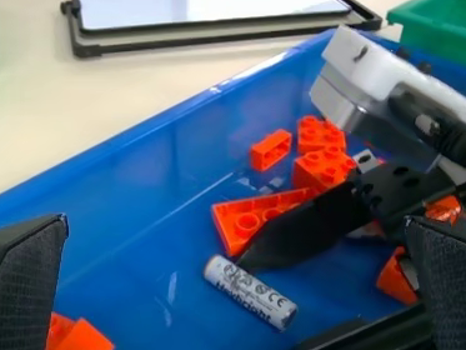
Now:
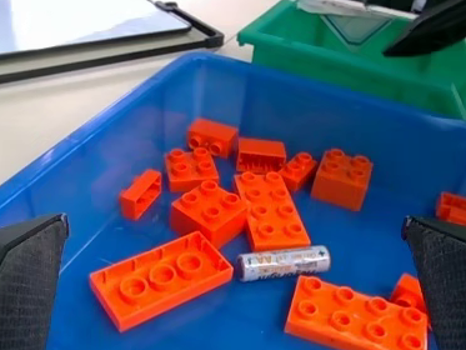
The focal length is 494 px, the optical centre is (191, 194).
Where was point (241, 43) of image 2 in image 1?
[391, 22]
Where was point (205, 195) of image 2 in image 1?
[327, 157]
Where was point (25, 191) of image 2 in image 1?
[170, 125]
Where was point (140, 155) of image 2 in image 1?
[276, 117]
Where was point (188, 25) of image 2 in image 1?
[348, 8]
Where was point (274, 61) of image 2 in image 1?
[421, 42]
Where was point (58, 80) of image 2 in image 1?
[217, 50]
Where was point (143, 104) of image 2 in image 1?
[283, 69]
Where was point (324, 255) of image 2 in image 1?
hidden
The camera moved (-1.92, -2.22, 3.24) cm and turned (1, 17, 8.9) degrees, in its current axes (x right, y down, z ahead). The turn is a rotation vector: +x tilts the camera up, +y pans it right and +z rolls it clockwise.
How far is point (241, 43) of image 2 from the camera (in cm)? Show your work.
Same point in image 1: (391, 22)
Lens distortion: small
With the camera's turn undone = (391, 22) rotated by (-1, -17, -8.9) degrees = (209, 26)
Parallax in x = 209 − 241 = -32 px
Pixels from centre = 209 − 191 = 18 px
Depth = (focal length × move right − pixels from centre × move ahead) ÷ parallax = (494 × (-1.92) − 18 × 3.24) ÷ (-32) = (-948.48 − 58.32) ÷ (-32) = -1006.8 ÷ (-32) = 31.5 cm
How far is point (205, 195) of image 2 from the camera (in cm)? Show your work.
Same point in image 1: (327, 157)
Lens distortion: small
With the camera's turn undone = (327, 157) rotated by (-1, -17, -8.9) degrees = (171, 158)
Parallax in y = 158 − 195 = -37 px
Pixels from centre = 158 − 194 = -36 px
Depth = (focal length × move down − pixels from centre × move ahead) ÷ parallax = (494 × (-2.22) − (-36) × 3.24) ÷ (-37) = (-1096.68 − (-116.64)) ÷ (-37) = -980.04 ÷ (-37) = 26.5 cm
